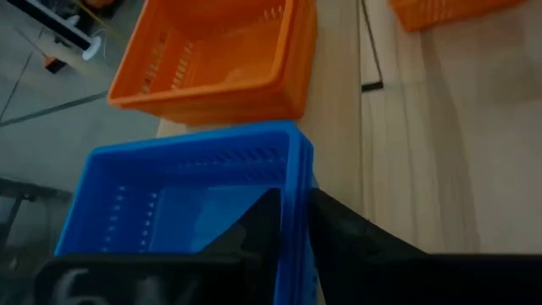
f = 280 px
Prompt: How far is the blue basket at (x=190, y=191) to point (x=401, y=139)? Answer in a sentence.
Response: The straight-line distance between the blue basket at (x=190, y=191) and point (x=401, y=139) is 22.4 centimetres.

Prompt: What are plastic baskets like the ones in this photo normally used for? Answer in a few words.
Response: Storing or carrying small items

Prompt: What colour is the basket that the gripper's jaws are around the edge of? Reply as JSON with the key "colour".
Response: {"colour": "blue"}

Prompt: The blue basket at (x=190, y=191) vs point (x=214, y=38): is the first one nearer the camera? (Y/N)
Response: Y

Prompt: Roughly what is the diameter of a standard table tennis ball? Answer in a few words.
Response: About 40 millimetres

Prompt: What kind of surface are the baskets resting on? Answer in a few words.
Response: A light wooden tabletop

